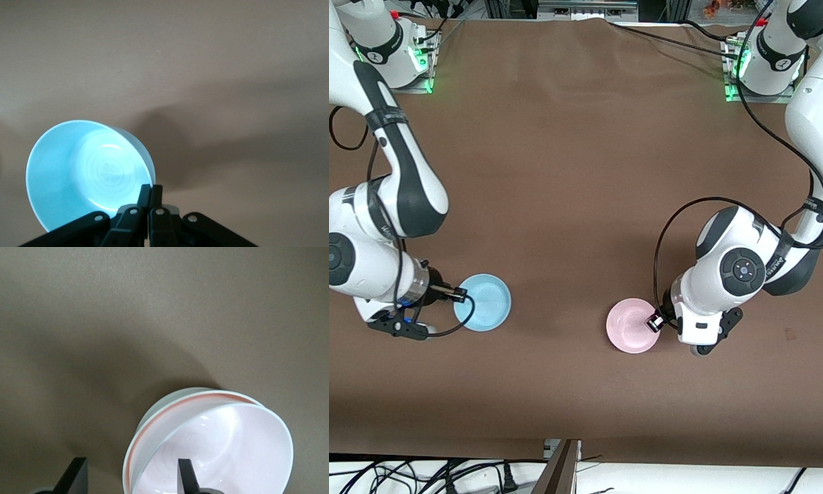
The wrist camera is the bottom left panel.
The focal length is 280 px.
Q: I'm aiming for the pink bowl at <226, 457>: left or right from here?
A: right
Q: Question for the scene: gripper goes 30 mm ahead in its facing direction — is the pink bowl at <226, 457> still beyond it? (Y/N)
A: Y
